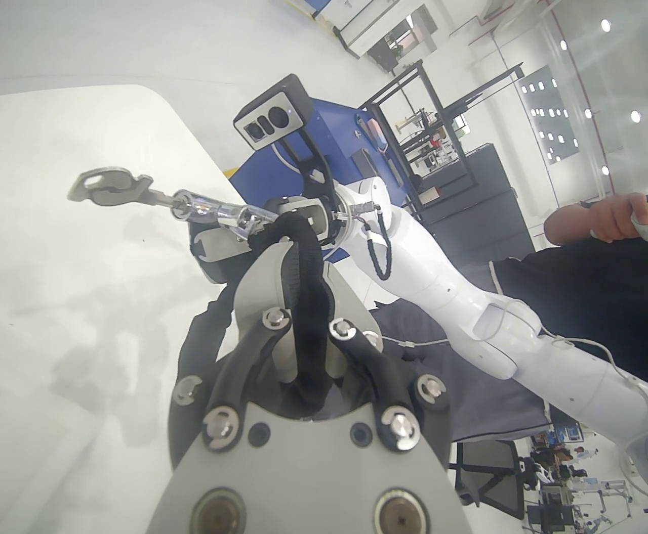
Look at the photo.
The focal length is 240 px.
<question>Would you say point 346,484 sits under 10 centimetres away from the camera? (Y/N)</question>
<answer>Y</answer>
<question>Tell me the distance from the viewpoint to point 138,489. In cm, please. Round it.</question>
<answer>~25 centimetres</answer>
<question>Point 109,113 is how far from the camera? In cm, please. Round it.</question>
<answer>~37 centimetres</answer>
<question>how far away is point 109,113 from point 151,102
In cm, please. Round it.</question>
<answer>~9 centimetres</answer>
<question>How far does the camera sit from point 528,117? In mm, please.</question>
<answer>~4650 millimetres</answer>
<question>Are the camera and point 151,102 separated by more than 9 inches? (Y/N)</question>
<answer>Y</answer>
